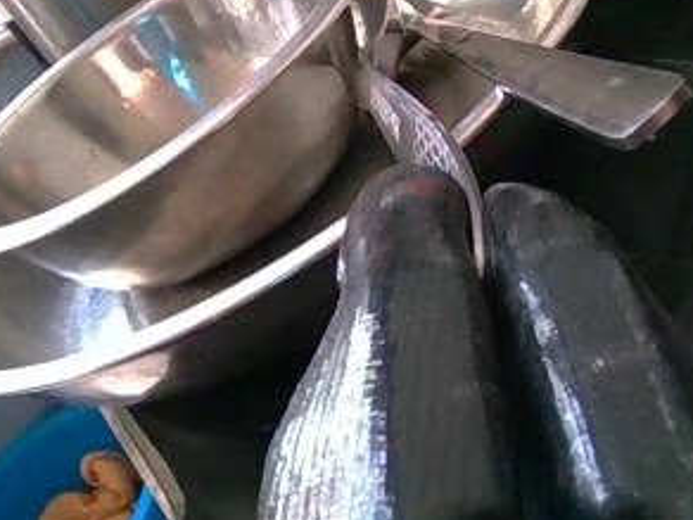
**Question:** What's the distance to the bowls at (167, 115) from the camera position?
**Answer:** The bowls at (167, 115) sits about 0.268 meters away.

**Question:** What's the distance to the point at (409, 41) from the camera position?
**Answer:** The point at (409, 41) sits about 0.226 meters away.

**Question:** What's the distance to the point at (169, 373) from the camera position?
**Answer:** The point at (169, 373) sits about 0.176 meters away.

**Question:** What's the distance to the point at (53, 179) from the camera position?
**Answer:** The point at (53, 179) sits about 0.252 meters away.

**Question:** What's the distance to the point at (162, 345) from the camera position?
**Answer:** The point at (162, 345) sits about 0.168 meters away.

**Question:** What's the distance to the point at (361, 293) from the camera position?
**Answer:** The point at (361, 293) sits about 0.074 meters away.

